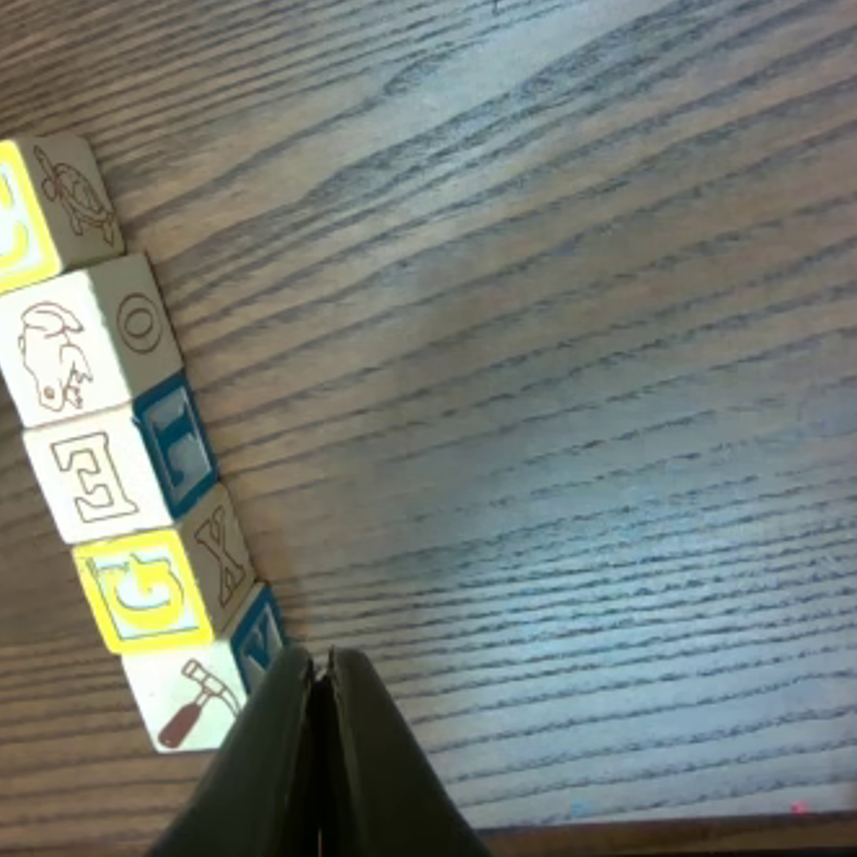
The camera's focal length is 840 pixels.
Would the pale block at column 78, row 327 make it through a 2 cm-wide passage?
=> no
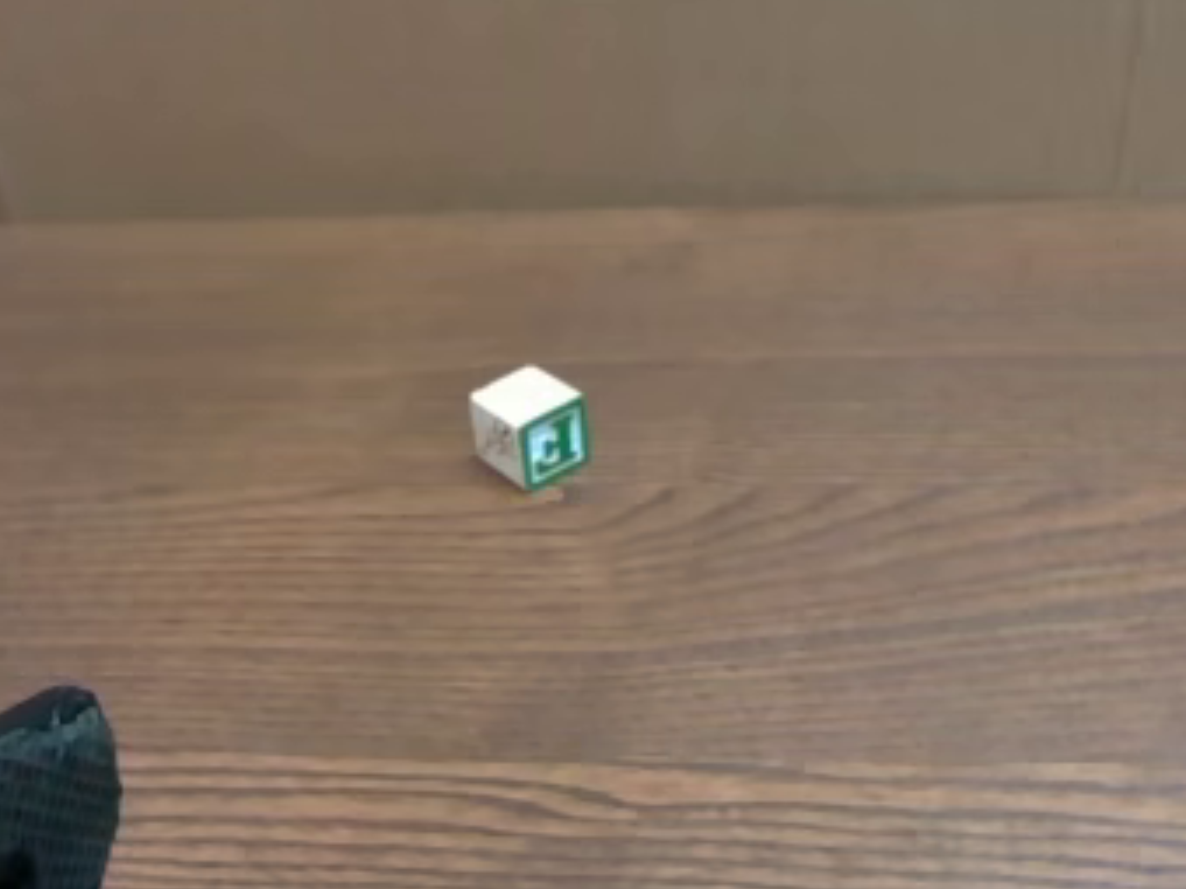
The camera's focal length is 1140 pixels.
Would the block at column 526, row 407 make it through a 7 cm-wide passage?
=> yes
